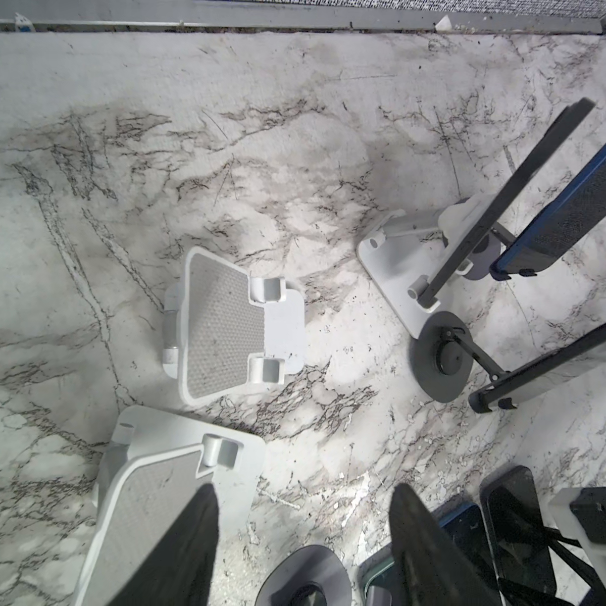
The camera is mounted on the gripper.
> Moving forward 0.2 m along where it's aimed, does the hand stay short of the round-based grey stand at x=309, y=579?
no
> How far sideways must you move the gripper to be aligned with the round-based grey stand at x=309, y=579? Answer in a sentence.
That's 0.008 m right.
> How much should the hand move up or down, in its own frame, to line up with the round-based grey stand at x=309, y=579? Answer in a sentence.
It's 0.225 m down.
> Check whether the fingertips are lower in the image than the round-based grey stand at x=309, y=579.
No.
